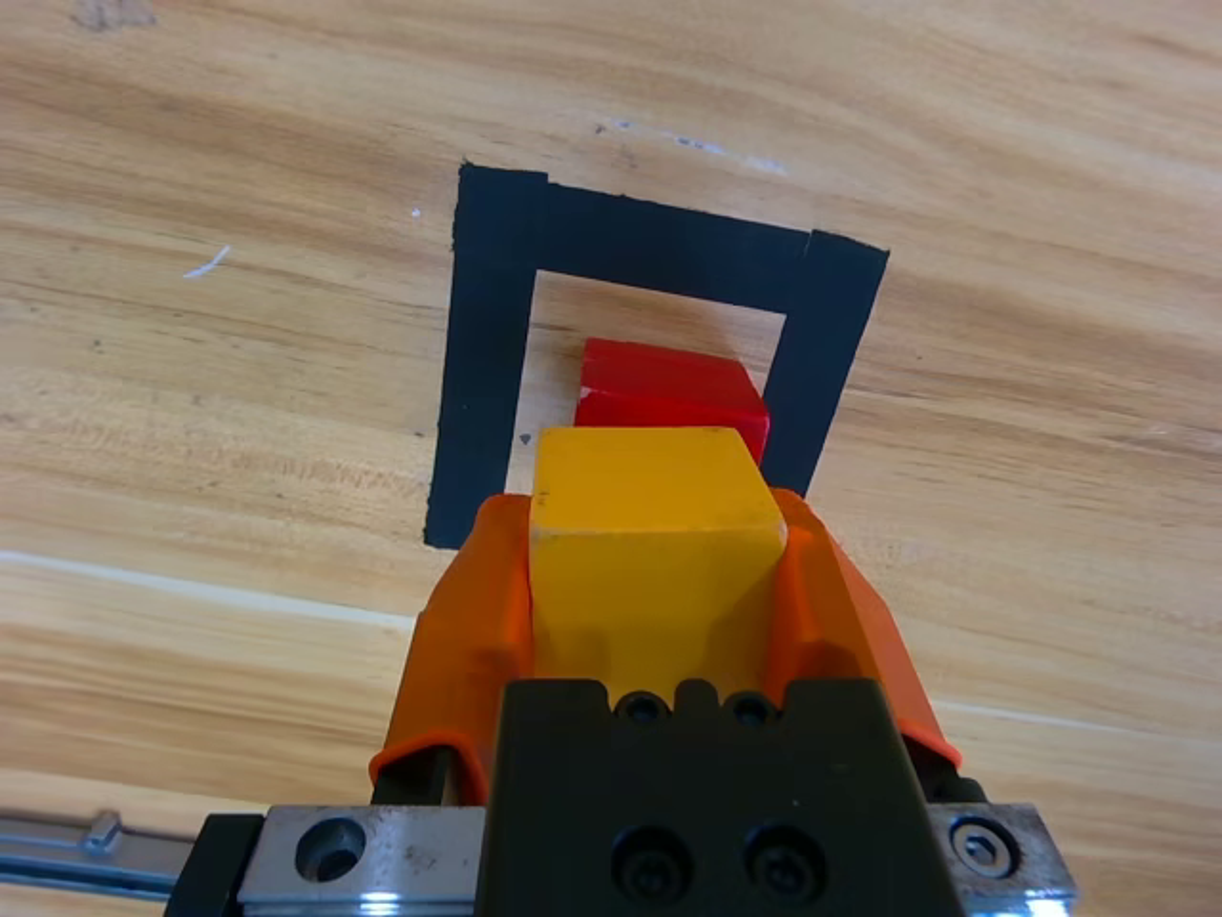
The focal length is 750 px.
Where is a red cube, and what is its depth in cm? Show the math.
Pixel: (671, 398)
Endpoints: (581, 376), (770, 416)
Size in pixels = sqrt((770 - 581)**2 + (416 - 376)**2) = 193 px
True size ~ 4.0 cm
Distance from the camera = focal length * true size / size in pixels = 750 * 4.0 / 193 = 15.5 cm
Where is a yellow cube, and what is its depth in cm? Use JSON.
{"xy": [655, 535], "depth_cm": 11.6}
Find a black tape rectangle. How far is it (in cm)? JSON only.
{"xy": [482, 289], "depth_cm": 18.3}
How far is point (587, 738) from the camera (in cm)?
7.6
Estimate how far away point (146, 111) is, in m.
0.166
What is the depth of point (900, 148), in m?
0.168
